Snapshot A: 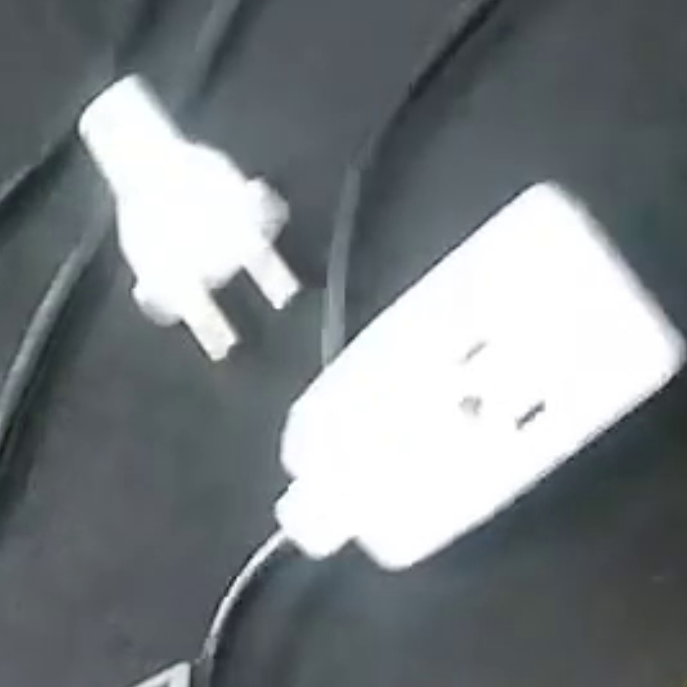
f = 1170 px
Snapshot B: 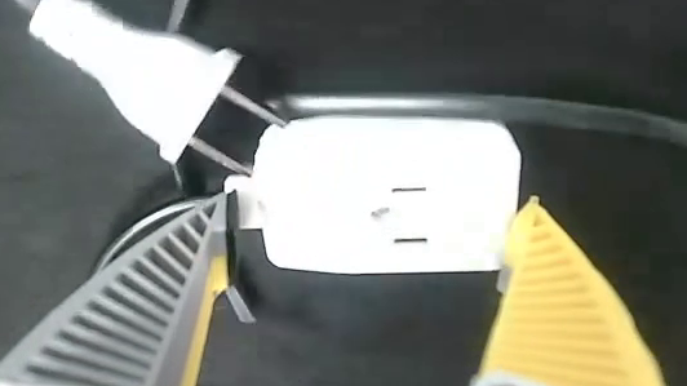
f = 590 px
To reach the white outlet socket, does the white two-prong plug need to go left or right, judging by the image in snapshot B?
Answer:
Right
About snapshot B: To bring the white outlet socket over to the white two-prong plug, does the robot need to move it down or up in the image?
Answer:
Up
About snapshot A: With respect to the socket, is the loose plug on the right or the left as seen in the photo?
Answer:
Left
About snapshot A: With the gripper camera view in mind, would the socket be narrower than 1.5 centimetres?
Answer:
No
